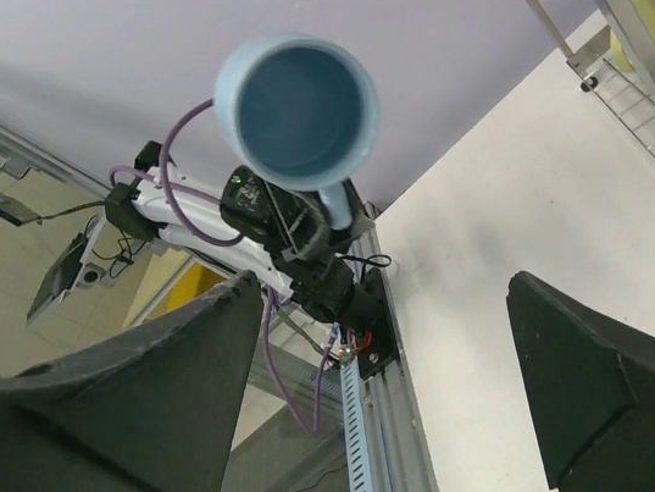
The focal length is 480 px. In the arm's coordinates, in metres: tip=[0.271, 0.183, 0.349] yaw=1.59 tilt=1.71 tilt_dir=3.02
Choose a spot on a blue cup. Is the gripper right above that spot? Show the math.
Blue cup: pixel (297, 110)
Going straight down, the gripper lands: right of the picture
Gap right in the picture ≈ -0.070 m
Gap up in the picture ≈ 0.192 m
Picture right, in the arm's axes = (cos(yaw), sin(yaw)) = (cos(1.59), sin(1.59)) = (-0.019, 1.000)
Picture up, in the arm's axes = (-sin(yaw), cos(yaw)) = (-1.000, -0.019)
Move = gap right · picture right + gap up · picture up = -0.070 · (-0.019, 1.000) + 0.192 · (-1.000, -0.019) = (-0.191, -0.074) m
New position = tip + move = (0.271, 0.183) + (-0.191, -0.074) = (0.080, 0.109) m
Length of the move = √((-0.191)² + (-0.074)²) = 0.205 m
Lined up (within 0.02 m)? 0.205 ≥ 0.02, so no
